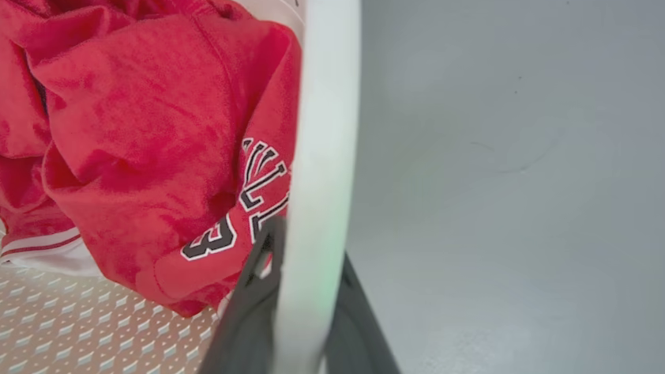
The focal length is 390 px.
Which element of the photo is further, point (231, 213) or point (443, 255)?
point (443, 255)

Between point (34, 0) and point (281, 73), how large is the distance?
11.6cm

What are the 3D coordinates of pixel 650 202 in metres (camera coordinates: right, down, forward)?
(0.179, 0.009, 0.235)

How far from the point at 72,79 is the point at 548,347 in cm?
31.0

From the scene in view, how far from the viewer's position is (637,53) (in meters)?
0.225

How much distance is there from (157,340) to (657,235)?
0.290 m

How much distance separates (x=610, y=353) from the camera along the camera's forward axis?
0.250m

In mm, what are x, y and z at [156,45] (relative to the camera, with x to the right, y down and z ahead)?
(-80, -64, 171)

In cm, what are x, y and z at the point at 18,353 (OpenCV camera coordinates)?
(-16.9, 8.9, 18.6)

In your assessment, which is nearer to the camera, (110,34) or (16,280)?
(110,34)

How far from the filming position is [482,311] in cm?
25.8

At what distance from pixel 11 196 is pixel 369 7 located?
248mm

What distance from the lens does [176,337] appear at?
8.07 inches

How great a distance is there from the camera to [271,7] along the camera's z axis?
0.208m

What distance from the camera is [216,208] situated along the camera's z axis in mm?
182

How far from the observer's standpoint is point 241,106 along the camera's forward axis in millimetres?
179

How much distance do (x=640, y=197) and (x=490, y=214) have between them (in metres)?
0.080

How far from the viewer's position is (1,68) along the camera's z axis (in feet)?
0.603

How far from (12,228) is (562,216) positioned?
13.79 inches

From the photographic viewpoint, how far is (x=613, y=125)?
23.2cm
